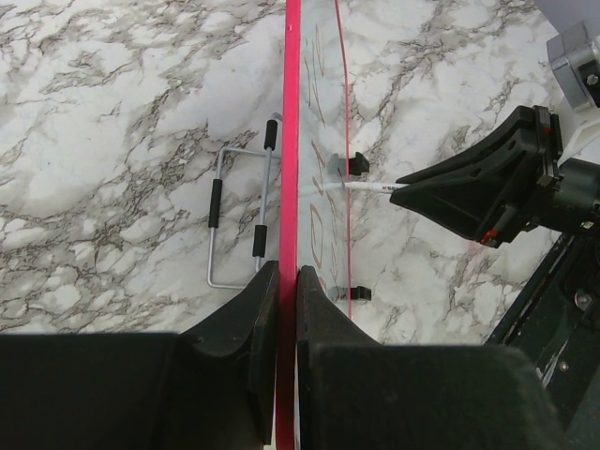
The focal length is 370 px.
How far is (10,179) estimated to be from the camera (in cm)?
34.3

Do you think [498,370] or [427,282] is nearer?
[498,370]

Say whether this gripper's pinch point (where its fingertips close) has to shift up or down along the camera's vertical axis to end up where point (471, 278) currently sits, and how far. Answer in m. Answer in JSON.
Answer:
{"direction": "down", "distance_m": 0.045}

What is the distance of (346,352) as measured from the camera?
1.34 inches

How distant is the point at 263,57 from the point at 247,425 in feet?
1.500

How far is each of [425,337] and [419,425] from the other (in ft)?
1.437

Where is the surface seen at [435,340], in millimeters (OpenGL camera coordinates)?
(158, -132, -435)

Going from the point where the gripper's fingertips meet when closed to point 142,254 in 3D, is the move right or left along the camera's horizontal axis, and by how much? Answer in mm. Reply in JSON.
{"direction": "left", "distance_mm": 153}

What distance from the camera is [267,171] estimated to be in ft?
1.362

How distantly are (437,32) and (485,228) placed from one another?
0.383m

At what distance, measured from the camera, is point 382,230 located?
17.54 inches

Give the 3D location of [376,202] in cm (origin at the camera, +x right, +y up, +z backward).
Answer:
(9.0, 3.2, -45.1)

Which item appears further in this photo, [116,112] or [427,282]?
[427,282]

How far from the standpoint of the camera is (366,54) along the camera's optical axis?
19.45 inches

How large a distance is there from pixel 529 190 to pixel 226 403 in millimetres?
279

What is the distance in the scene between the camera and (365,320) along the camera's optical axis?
0.415 meters

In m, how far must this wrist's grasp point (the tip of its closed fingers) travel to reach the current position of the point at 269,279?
0.029

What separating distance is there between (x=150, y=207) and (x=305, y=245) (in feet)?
0.897

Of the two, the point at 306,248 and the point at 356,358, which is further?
the point at 306,248

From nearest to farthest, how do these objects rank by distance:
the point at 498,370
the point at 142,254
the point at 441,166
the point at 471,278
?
the point at 498,370 < the point at 441,166 < the point at 142,254 < the point at 471,278

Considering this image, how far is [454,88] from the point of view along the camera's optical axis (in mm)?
527

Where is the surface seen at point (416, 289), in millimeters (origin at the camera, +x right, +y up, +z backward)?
(137, -72, -442)

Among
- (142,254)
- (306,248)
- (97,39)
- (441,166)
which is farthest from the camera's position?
(97,39)

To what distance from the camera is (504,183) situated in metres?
0.270

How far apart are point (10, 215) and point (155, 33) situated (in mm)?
247

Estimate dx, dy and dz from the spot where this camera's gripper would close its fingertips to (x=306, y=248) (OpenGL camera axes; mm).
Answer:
(8, 11, -5)

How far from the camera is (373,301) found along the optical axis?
0.422 meters
